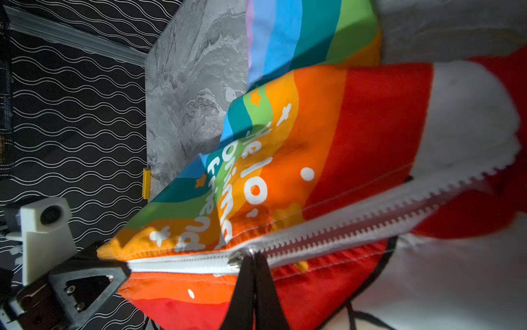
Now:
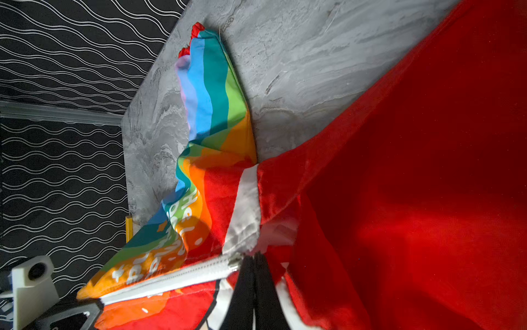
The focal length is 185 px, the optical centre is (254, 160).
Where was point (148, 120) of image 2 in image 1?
[183, 57]
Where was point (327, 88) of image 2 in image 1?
out of view
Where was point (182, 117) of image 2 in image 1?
[239, 51]
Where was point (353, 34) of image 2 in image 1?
out of view
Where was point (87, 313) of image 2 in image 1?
[110, 277]
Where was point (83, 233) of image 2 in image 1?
[98, 178]
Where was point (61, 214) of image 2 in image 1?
[76, 153]
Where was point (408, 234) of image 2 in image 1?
out of view
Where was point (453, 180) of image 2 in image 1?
out of view
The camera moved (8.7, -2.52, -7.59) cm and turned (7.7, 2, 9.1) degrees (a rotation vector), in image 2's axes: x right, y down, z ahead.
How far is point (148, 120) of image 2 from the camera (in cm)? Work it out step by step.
In image 1: (183, 57)
Lens distortion: small, but non-square pixels can throw off triangulation
Estimated depth ≈ 48.8 cm
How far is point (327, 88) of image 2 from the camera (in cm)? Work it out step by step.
In image 1: out of view, so can't triangulate
Estimated depth ≈ 16.3 cm
